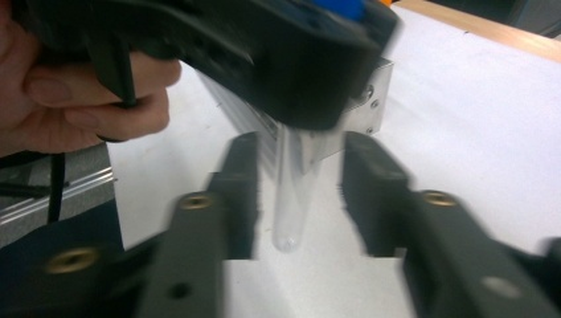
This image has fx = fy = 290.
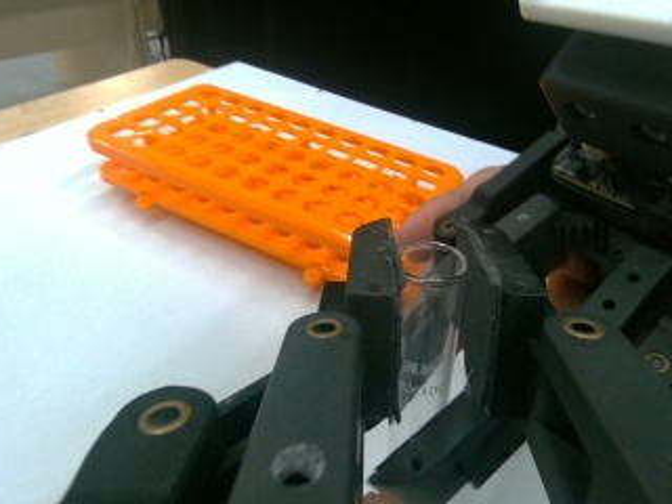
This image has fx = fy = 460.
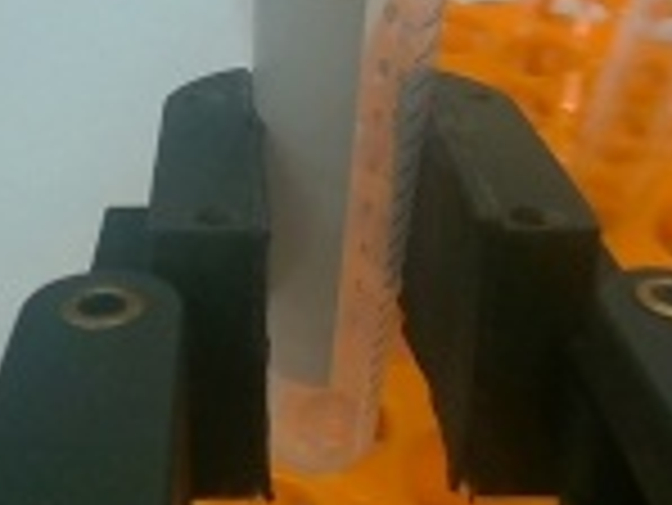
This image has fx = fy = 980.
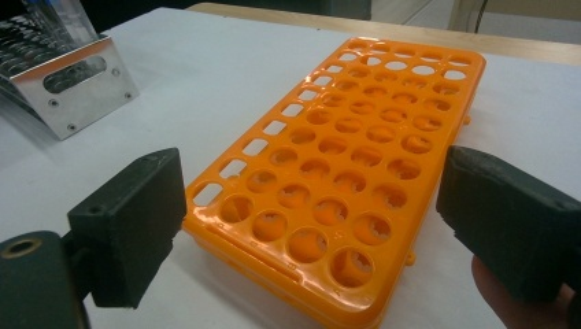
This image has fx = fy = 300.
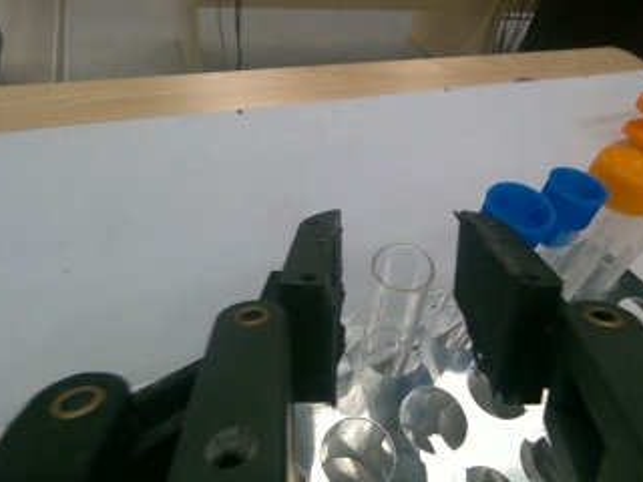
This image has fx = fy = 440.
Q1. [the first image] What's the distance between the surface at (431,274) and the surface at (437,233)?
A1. 0.9 cm.

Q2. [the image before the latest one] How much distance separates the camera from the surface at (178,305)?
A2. 17.7 cm.

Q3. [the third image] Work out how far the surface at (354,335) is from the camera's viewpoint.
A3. 9.8 cm.

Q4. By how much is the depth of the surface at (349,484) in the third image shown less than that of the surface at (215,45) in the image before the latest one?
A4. 29.4 cm.

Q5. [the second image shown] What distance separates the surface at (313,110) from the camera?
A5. 48.2 cm.

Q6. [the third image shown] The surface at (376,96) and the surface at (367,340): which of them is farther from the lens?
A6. The surface at (367,340).

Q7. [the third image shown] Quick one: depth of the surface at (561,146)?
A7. 20.7 cm.

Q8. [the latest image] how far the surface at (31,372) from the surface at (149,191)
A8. 11.9 cm.

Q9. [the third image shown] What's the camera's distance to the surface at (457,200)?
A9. 8.2 cm.

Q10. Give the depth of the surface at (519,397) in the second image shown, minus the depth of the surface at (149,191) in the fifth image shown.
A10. -19.1 cm.

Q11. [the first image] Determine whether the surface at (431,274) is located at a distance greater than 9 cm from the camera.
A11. No.

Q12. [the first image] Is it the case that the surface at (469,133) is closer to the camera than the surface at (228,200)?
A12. No.

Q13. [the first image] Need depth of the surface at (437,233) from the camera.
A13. 6.1 cm.

